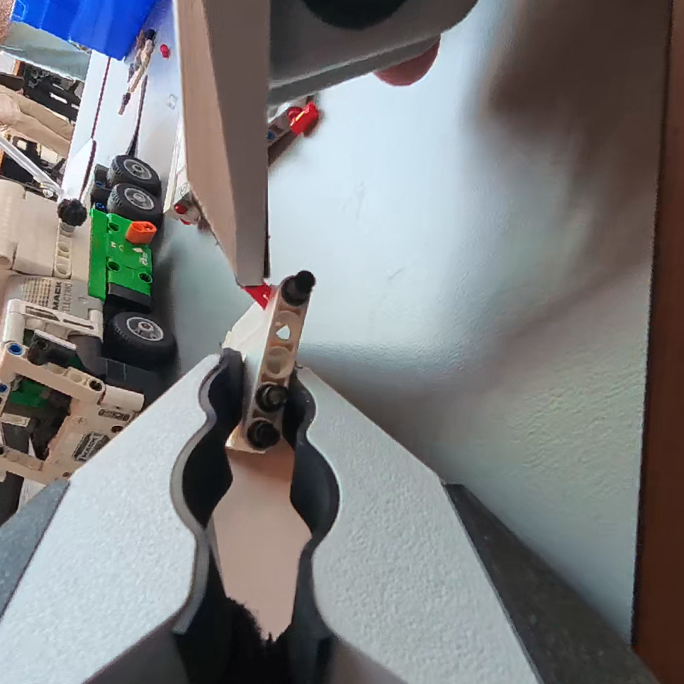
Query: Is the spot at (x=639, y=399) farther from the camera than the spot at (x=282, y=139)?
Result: no
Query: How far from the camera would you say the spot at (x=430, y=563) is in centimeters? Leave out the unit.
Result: 8.0
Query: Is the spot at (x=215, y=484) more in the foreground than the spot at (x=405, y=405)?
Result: yes
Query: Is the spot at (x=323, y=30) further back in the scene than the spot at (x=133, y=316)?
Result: no
